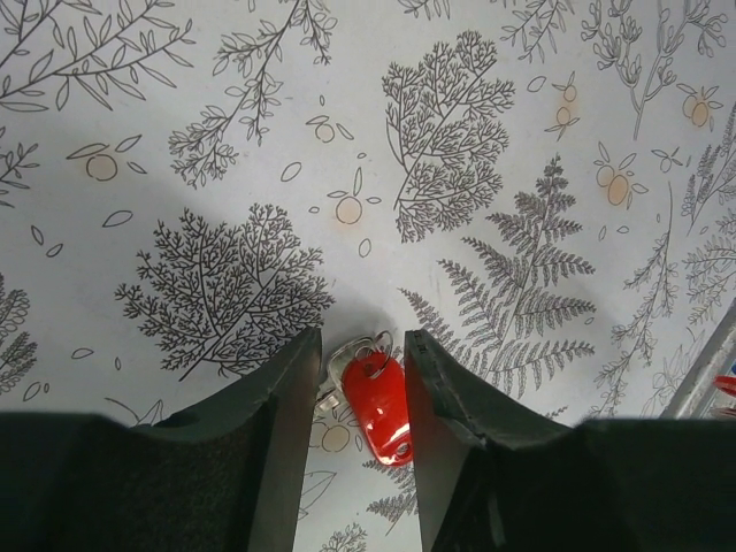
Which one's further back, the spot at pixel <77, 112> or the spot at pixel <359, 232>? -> The spot at pixel <359, 232>
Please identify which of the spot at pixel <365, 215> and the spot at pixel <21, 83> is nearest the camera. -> The spot at pixel <21, 83>
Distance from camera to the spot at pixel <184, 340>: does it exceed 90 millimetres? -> Yes
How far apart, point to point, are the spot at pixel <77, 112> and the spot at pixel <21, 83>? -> 13 millimetres
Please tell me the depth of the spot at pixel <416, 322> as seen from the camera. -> 165 millimetres
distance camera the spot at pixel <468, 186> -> 163 millimetres
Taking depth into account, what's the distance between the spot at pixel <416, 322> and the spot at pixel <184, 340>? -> 79 millimetres
